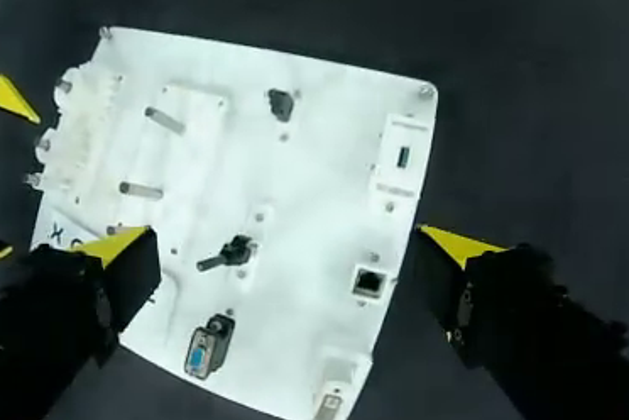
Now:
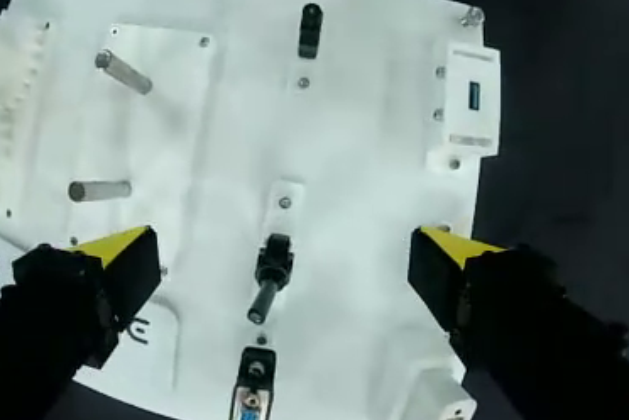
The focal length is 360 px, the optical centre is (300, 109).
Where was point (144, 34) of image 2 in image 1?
[183, 94]
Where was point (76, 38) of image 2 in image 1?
[139, 89]
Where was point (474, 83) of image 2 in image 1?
[405, 148]
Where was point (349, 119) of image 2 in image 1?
[312, 165]
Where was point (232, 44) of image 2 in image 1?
[240, 107]
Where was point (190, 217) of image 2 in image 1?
[199, 217]
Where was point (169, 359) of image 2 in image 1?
[167, 315]
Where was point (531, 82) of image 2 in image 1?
[481, 146]
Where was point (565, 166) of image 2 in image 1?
[510, 222]
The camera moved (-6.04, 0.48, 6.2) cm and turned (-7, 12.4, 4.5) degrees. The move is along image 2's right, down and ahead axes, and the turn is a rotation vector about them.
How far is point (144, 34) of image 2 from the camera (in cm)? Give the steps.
Match in image 1: (183, 94)
Lens distortion: too large to triangulate
Depth ~ 16.3 cm
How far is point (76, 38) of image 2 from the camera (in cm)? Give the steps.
Match in image 1: (139, 89)
Lens distortion: too large to triangulate
Depth ~ 16.6 cm
